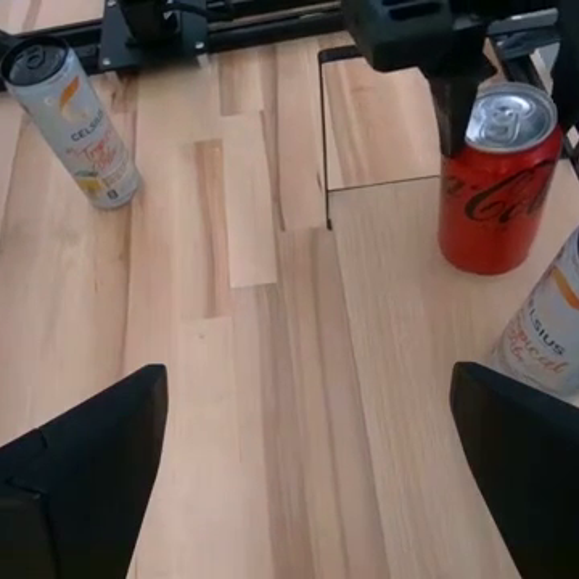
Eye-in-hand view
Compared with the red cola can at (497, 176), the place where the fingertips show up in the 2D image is lower.
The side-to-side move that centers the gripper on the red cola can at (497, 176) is 12 cm right.
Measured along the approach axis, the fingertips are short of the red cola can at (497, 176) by 20 cm.
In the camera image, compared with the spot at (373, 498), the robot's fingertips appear higher.
